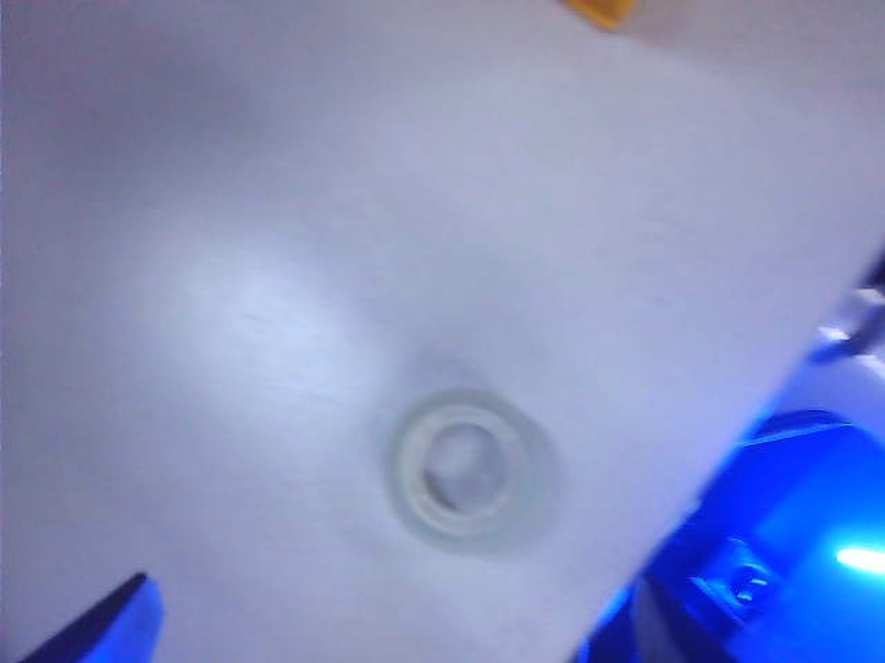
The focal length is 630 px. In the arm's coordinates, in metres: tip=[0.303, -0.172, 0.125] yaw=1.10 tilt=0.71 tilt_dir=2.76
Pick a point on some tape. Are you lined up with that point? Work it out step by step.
Tape: at (463, 471)
Going straight down, the gripper lands at: (446, 520)
Gap right in the image: about 0.005 m
Gap up in the image: about 0.015 m
Image right, in the arm's axes = (cos(yaw), sin(yaw)) = (cos(1.10), sin(1.10)) = (0.454, 0.891)
Image up, in the arm's axes = (-sin(yaw), cos(yaw)) = (-0.891, 0.454)
Move = gap right * image right + gap up * image up = 0.005 * (0.454, 0.891) + 0.015 * (-0.891, 0.454) = (-0.011, 0.011) m
New position = tip + move = (0.303, -0.172) + (-0.011, 0.011) = (0.292, -0.161) m
Distance to move = sqrt((-0.011)^2 + 0.011^2) = 0.016 m
Lined up (within 0.02 m)? 0.016 < 0.02, so yes
